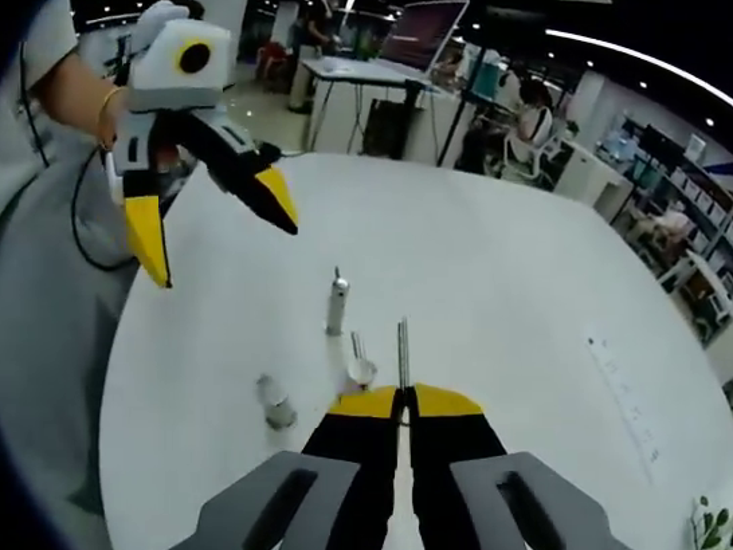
Question: Next: the spot at pixel (572,184) or the spot at pixel (447,164), which is closer to the camera?
Answer: The spot at pixel (447,164).

Question: How far is the spot at pixel (265,133) from where the picture was taken? Measure in feet. No need to be exact. Spell it out.
Answer: Eight feet.

Question: Does the spot at pixel (411,215) sit beyond the 3 feet mark from the camera?
Answer: Nope.

Question: Is the spot at pixel (293,275) more than 0.4 feet from where the picture was taken?
Answer: Yep.

Question: At what distance from the camera does the spot at pixel (602,192) appear? Measure in feet. No need to be exact. Spell it out.
Answer: Eight feet.

